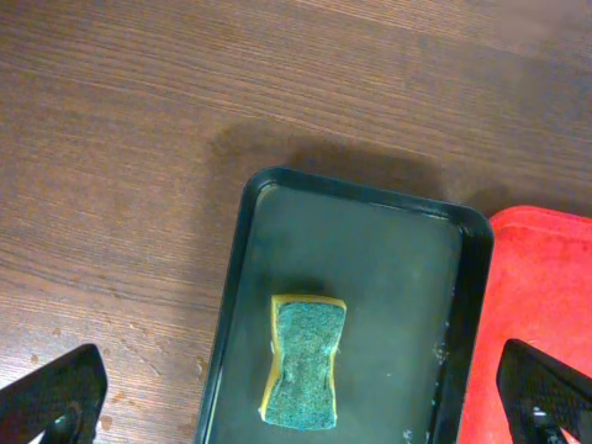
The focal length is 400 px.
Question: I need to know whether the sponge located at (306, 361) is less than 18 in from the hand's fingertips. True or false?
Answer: true

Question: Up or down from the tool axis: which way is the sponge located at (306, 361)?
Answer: down

